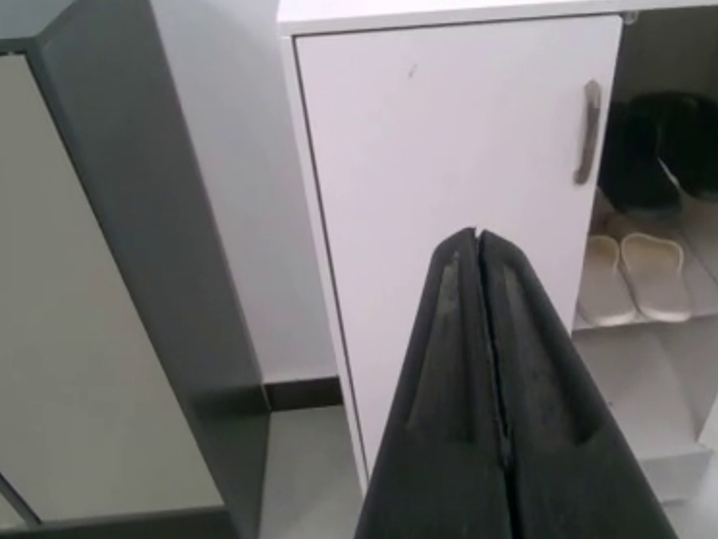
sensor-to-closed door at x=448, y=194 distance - 22.1 in
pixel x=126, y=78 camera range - 25.5 in
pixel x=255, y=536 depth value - 38.1 in
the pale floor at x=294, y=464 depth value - 42.1 in
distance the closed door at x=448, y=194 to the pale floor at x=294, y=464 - 26.5 in
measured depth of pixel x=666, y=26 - 28.9 in
